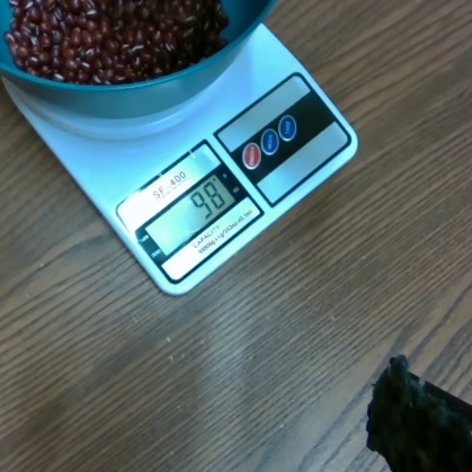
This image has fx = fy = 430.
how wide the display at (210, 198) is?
0.020 m
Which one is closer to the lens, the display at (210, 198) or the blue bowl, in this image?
The blue bowl
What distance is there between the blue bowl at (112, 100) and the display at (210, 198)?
0.088 m
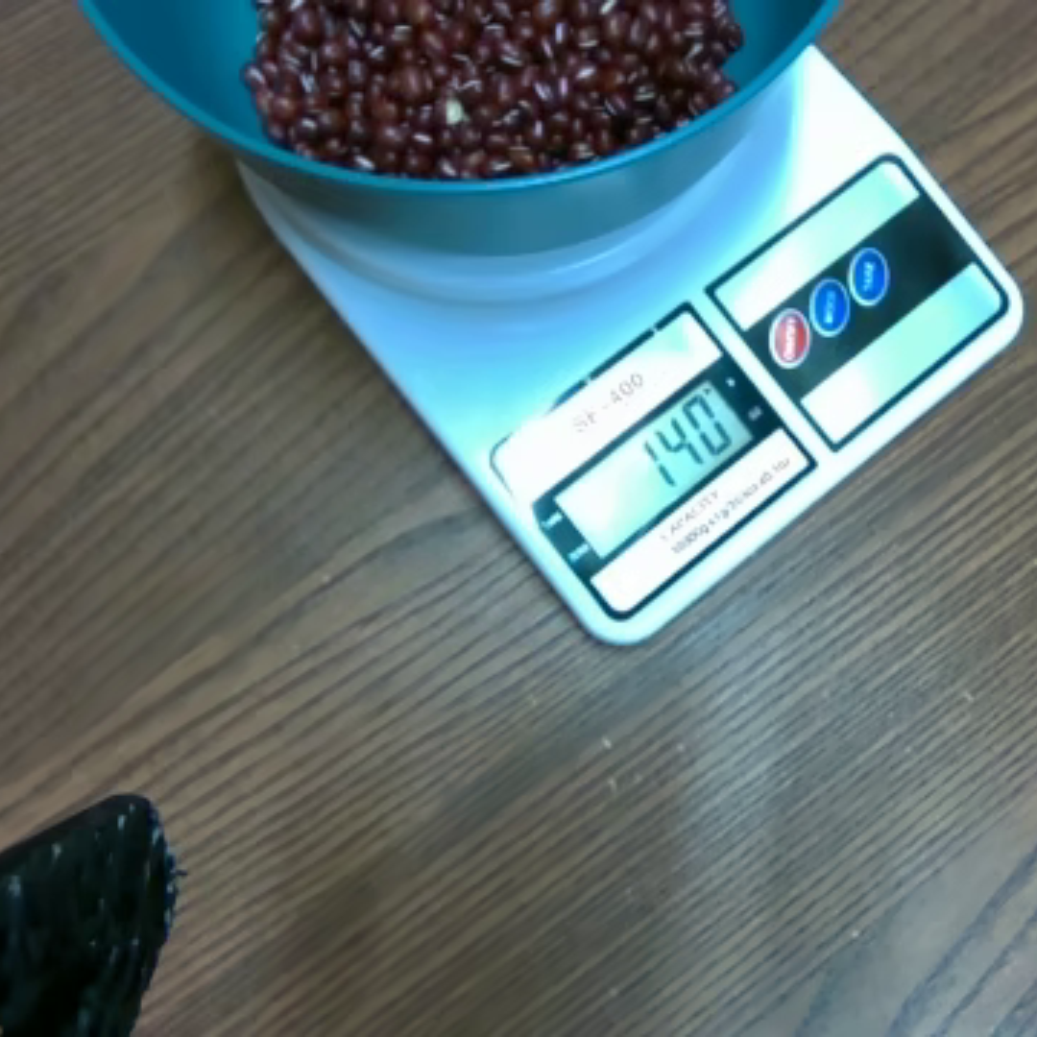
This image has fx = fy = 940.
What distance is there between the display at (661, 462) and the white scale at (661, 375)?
0.023 m
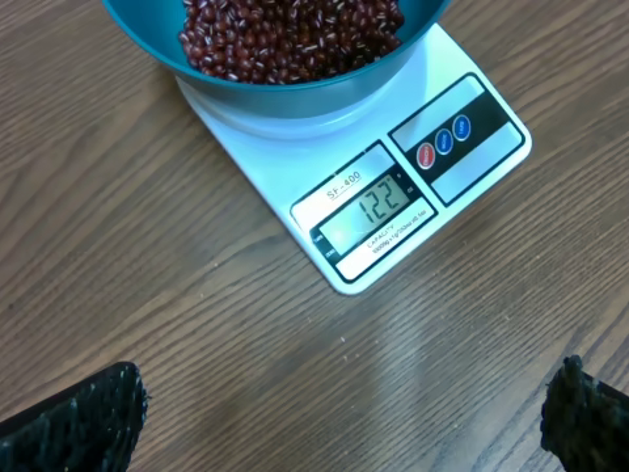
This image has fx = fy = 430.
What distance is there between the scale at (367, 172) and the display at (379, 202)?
0.019 m
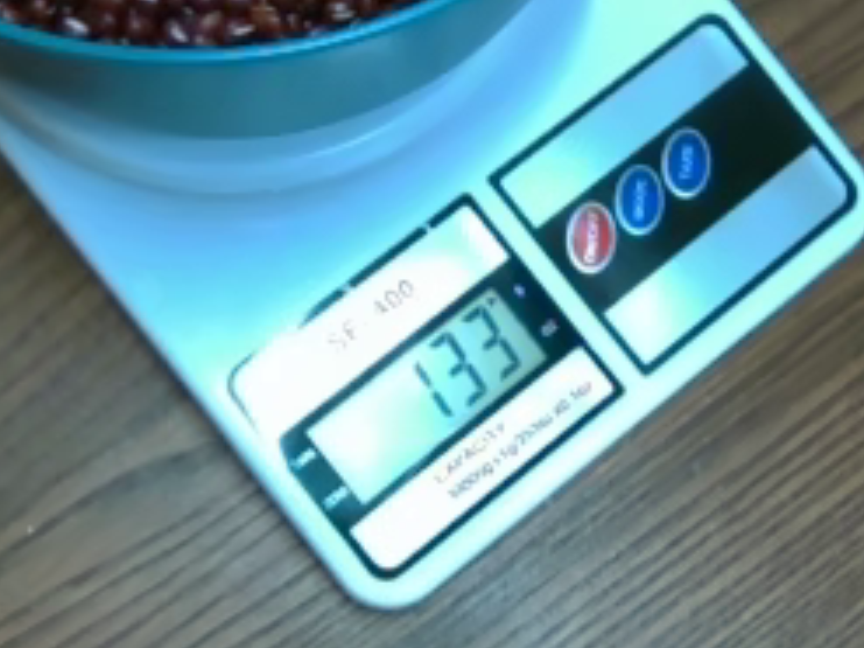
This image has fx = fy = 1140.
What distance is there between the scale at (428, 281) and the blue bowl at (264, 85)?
0.074 m
